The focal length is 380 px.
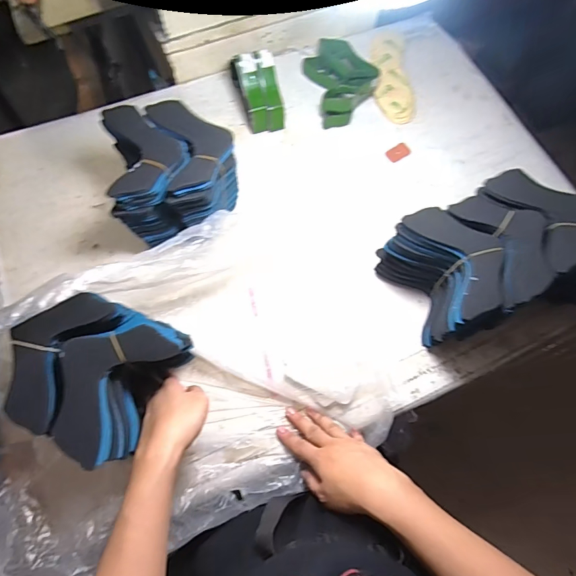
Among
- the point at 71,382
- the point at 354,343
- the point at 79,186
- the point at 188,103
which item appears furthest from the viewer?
the point at 188,103

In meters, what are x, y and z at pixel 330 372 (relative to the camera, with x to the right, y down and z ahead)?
(0.065, 0.130, 0.577)

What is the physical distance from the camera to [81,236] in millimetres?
643

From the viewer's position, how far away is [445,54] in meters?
0.812

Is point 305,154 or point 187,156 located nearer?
point 187,156

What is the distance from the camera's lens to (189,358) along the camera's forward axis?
565 mm

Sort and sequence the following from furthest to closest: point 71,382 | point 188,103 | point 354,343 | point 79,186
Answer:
point 188,103
point 79,186
point 354,343
point 71,382

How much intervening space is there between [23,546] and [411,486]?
1.314 feet

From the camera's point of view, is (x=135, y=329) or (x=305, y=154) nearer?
(x=135, y=329)

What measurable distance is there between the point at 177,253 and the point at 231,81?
45.4 centimetres

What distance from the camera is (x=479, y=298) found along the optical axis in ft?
1.510

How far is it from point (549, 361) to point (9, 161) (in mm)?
1892

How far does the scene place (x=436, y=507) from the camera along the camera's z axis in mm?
376

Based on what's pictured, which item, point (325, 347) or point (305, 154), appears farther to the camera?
point (305, 154)

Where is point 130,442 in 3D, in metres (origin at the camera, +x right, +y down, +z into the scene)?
(-0.185, 0.181, 0.441)

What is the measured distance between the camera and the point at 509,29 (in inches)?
64.63

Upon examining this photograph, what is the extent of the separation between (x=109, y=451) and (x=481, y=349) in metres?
0.534

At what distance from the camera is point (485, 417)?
1626 millimetres

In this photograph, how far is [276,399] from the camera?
55.3cm

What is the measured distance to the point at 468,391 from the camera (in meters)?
1.700

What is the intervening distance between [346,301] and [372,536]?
1.090 feet

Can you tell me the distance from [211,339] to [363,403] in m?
0.243

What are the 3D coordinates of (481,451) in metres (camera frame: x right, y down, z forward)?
(0.816, 0.691, 1.586)
